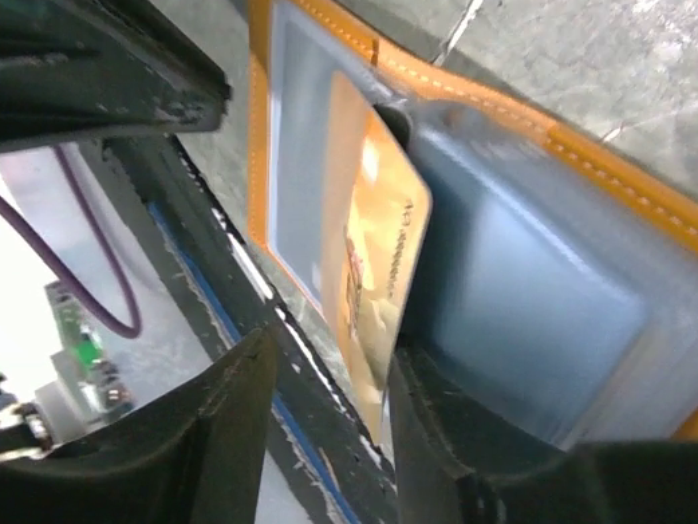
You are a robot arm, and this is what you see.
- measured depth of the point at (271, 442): 32.0 centimetres.
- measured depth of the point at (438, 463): 6.8 centimetres.
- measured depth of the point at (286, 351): 26.3 centimetres.
